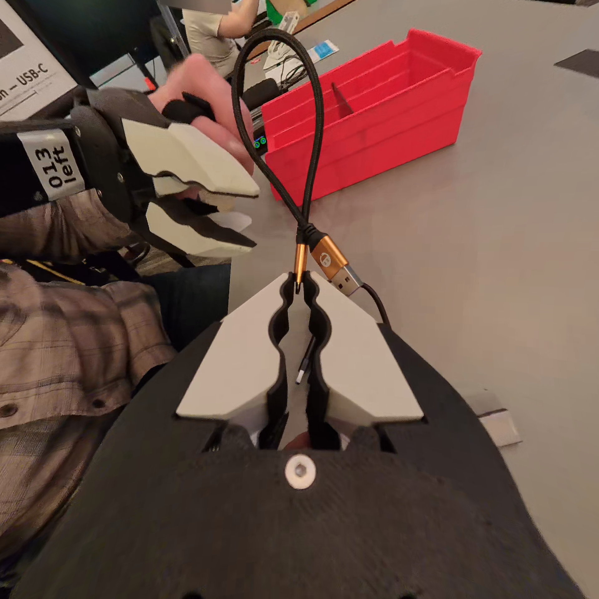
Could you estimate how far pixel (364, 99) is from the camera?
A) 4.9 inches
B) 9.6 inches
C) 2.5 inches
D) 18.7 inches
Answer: D)
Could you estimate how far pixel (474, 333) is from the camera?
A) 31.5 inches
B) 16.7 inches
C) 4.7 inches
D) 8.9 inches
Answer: D)
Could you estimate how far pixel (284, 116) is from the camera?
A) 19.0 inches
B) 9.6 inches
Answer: A)
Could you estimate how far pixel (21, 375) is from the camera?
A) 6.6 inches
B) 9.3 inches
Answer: B)
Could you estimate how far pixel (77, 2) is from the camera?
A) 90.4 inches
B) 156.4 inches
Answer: A)
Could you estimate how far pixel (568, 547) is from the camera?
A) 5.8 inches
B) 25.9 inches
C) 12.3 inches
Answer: A)
